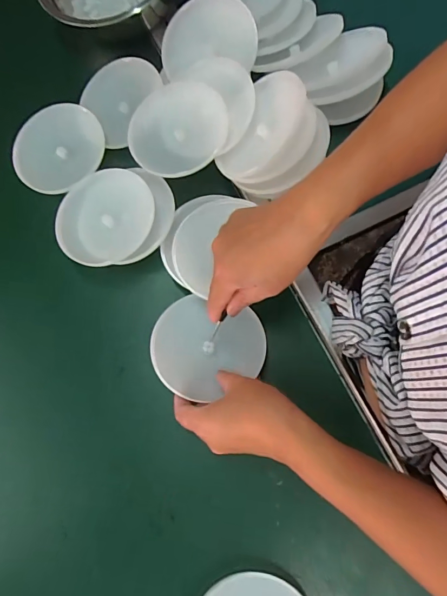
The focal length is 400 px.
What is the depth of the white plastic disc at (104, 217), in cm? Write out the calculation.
Endpoints: (55, 218), (154, 217)
Real size ≈ 10.7 cm
Apparent size = √((154 - 55)² + (218 - 217)²) = 99 px
Depth = focal length × real size / apparent size = 400 × 10.7 / 99 = 43.2 cm
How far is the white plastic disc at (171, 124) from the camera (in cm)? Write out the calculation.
Endpoints: (128, 130), (227, 130)
Real size ≈ 10.9 cm
Apparent size = 227 - 128 = 99 px
Depth = focal length × real size / apparent size = 400 × 10.9 / 99 = 44.0 cm
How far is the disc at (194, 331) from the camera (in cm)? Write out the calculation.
Endpoints: (149, 349), (266, 349)
Real size ≈ 11.9 cm
Apparent size = 266 - 149 = 117 px
Depth = focal length × real size / apparent size = 400 × 11.9 / 117 = 40.7 cm
